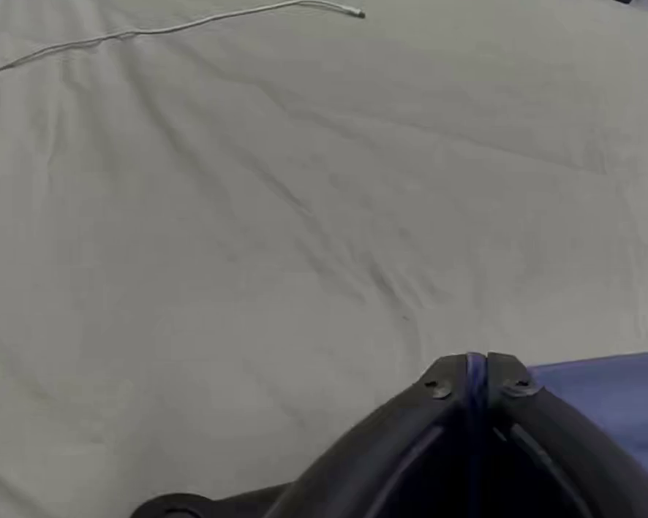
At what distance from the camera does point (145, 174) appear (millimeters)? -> Point (145, 174) sits about 303 mm away.
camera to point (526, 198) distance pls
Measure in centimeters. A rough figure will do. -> Close to 30 cm.
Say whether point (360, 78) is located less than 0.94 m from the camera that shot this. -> Yes
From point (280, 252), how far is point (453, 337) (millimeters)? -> About 121 mm.
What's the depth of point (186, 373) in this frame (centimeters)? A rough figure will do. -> 23 cm, roughly.
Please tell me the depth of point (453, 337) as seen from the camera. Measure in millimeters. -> 245 mm or so.
